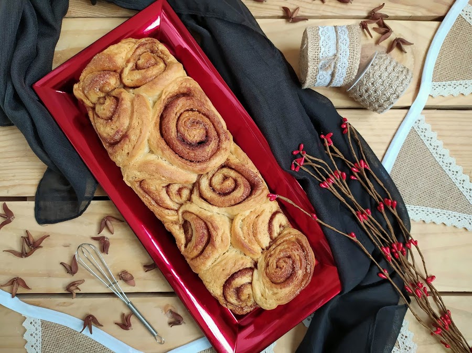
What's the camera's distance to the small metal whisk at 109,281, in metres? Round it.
0.45 m
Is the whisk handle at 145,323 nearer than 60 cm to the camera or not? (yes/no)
Yes
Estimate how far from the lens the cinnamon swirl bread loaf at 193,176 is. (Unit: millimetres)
387 mm
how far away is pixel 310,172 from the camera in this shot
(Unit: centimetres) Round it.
41 cm
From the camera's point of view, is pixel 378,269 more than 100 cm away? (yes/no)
No
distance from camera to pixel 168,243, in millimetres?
421 mm
